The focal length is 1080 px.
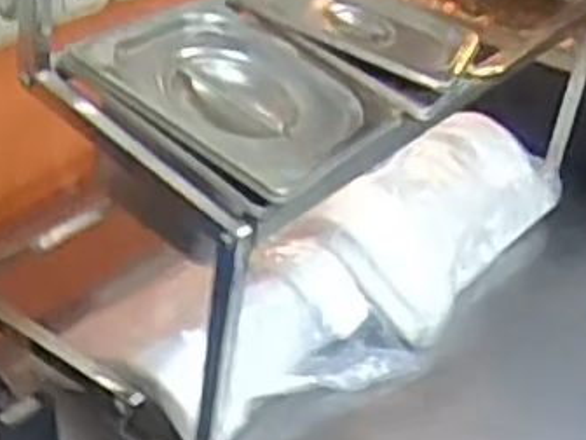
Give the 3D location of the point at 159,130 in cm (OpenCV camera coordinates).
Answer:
(-7.9, -5.3, 63.4)

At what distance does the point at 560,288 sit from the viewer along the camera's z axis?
1094 millimetres

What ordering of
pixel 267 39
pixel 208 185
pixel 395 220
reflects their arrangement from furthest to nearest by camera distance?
pixel 395 220 → pixel 267 39 → pixel 208 185

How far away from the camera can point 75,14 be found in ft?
2.918

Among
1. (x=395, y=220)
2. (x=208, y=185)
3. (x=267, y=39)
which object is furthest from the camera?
(x=395, y=220)

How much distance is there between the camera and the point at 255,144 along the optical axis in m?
0.667

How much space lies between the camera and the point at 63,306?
0.916m

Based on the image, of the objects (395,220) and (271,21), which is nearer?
(271,21)

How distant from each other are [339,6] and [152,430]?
34.0cm

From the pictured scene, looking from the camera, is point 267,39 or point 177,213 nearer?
point 177,213

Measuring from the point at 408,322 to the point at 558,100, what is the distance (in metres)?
0.331

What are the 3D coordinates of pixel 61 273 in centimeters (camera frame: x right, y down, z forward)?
(-19.5, 4.5, 89.5)

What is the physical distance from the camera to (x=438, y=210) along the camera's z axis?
3.045 ft

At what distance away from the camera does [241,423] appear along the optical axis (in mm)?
784

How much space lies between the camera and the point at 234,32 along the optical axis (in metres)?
0.746

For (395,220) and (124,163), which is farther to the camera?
(395,220)

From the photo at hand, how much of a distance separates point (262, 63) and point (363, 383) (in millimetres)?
266

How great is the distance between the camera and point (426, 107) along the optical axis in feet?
2.484

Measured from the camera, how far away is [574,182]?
1.082 m

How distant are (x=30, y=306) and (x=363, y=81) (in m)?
0.346

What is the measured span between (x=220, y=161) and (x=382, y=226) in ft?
0.922

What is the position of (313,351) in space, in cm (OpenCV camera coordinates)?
(1.4, 10.0, 81.9)

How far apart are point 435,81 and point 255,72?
129 mm
